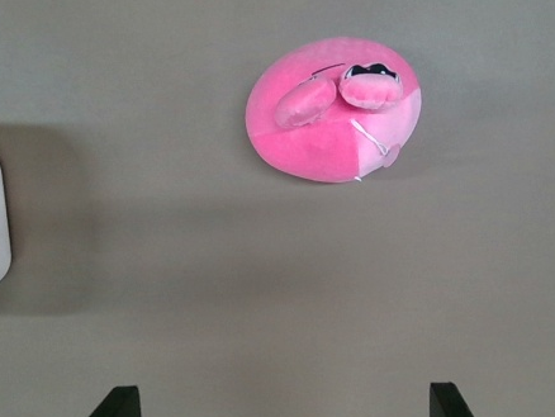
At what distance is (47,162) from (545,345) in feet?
2.263

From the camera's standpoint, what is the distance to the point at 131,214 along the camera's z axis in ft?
2.133

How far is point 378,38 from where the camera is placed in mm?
572

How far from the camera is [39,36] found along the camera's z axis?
0.620 metres

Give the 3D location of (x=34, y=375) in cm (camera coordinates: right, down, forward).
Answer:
(-33.9, 23.5, 71.2)

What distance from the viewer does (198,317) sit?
26.23 inches

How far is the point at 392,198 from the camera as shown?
0.606 m

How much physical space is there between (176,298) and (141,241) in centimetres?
8.9

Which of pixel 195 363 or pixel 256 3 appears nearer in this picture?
pixel 256 3

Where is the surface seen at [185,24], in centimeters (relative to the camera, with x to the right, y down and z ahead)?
(-10.9, -22.0, 59.6)

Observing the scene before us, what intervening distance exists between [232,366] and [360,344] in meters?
0.177

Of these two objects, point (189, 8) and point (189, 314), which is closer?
point (189, 8)

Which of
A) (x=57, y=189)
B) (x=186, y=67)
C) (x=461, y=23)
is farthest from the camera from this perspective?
(x=57, y=189)

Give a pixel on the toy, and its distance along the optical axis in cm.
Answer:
[335, 110], 44.6 cm

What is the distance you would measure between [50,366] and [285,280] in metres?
0.357

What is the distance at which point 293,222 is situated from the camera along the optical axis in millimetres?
627

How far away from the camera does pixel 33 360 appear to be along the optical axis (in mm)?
707

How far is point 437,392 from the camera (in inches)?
6.67
